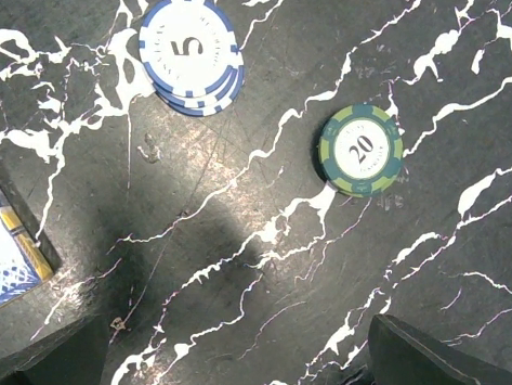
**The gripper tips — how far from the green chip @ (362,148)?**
about 0.112 meters

